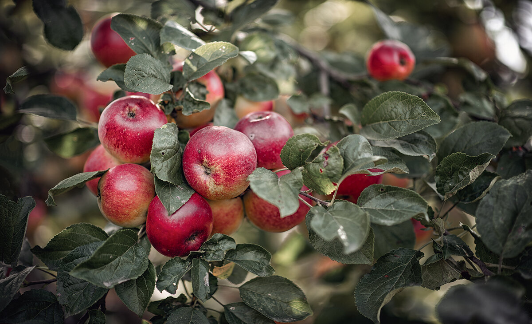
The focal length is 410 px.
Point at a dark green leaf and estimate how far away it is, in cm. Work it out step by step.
Pixel: (395, 116)
Edges: (361, 121), (433, 111)
Size in pixels = √((433 − 361)² + (121 − 111)²) = 73 px
True size ≈ 7.5 cm
Distance from the camera = focal length × true size / size in pixels = 410 × 7.5 / 73 = 42.1 cm
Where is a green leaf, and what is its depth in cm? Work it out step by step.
Pixel: (114, 261)
Edges: (80, 278), (141, 246)
Size in pixels = √((141 − 80)² + (278 − 246)²) = 69 px
True size ≈ 6.2 cm
Distance from the camera = focal length × true size / size in pixels = 410 × 6.2 / 69 = 36.8 cm
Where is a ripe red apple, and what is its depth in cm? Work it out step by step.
Pixel: (218, 162)
Edges: (209, 199), (228, 127)
Size in pixels = √((228 − 209)² + (199 − 127)²) = 74 px
True size ≈ 6.8 cm
Distance from the camera = focal length × true size / size in pixels = 410 × 6.8 / 74 = 37.7 cm
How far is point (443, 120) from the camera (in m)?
0.52
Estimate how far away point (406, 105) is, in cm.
41.0
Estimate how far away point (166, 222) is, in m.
0.37
